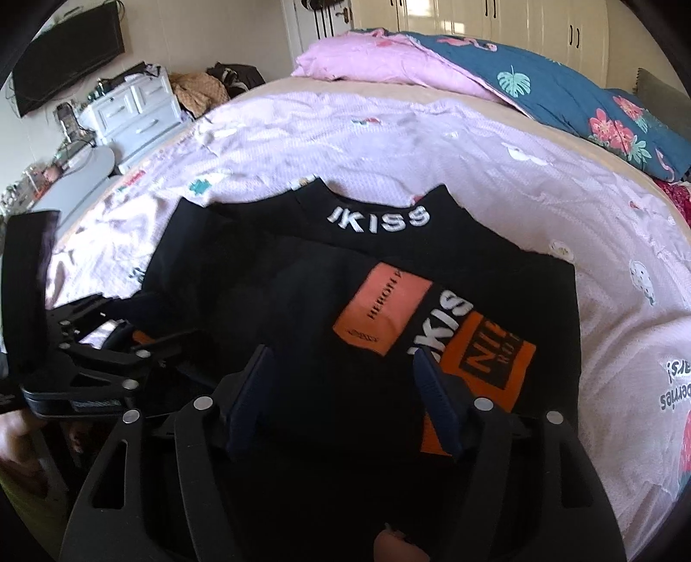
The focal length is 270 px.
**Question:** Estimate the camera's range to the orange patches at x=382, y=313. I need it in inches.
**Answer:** Maybe 6.7 inches.

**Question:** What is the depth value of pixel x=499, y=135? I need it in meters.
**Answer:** I'd estimate 0.353 meters.

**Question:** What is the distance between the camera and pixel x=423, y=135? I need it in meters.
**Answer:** It's about 0.366 meters away.

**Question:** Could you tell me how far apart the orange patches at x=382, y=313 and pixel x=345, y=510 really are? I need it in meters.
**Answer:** Best guess: 0.124 meters.

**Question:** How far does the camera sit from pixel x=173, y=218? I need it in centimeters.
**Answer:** Looks like 24.6 centimeters.

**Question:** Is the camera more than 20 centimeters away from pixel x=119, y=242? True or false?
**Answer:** true

